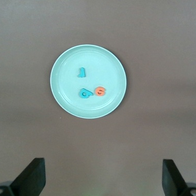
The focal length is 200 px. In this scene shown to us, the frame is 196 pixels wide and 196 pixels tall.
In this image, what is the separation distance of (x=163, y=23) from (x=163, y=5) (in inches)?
1.70

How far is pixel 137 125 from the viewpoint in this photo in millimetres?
576

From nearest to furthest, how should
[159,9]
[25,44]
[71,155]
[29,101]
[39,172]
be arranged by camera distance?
1. [39,172]
2. [159,9]
3. [25,44]
4. [29,101]
5. [71,155]

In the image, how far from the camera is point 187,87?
0.53 meters

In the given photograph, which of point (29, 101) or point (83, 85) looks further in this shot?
point (29, 101)

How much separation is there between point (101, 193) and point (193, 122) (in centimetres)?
36.9

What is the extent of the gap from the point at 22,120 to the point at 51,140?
10.5cm

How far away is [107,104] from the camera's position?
553 millimetres

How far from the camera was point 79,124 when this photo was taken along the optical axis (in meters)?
0.59

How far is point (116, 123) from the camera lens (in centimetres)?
58.1

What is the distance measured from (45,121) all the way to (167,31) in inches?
16.59

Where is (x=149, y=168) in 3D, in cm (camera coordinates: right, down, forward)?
(16.2, 22.2, 61.6)

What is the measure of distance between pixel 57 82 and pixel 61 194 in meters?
0.38

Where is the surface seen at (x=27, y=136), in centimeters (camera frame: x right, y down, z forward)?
(-20.9, 11.4, 62.1)

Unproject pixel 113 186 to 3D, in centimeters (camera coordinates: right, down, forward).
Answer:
(5.1, 28.4, 64.7)

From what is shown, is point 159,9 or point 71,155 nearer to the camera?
point 159,9

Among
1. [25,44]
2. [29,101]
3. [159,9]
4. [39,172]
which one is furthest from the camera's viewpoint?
[29,101]

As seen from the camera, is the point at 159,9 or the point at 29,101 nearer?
the point at 159,9

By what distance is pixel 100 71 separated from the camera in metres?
0.53

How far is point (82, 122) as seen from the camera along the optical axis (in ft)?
1.94

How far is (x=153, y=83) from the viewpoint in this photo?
1.753 ft

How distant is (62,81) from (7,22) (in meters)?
0.20

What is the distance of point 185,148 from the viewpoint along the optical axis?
0.58m
